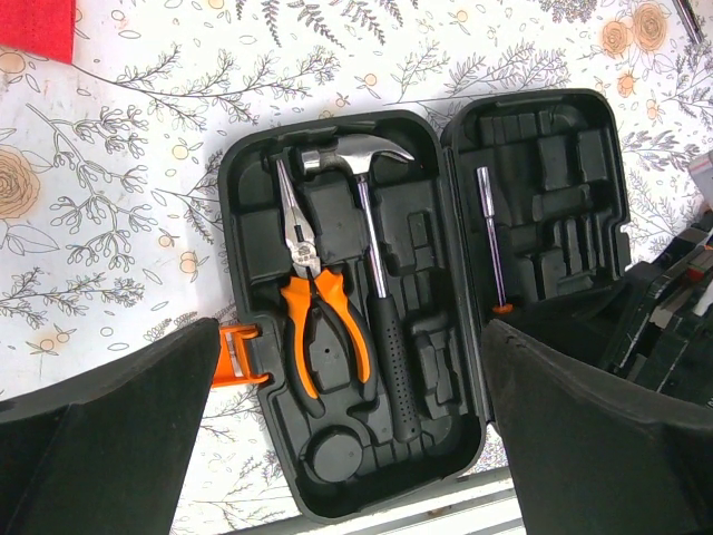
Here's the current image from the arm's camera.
### Which vertical rule-of-thirds line is the black tool case at (x=546, y=144) nearer to: left or right?
Right.

### Would you be wrong to say the black tool case at (x=546, y=144) is in neither the centre nor the left of the picture?
No.

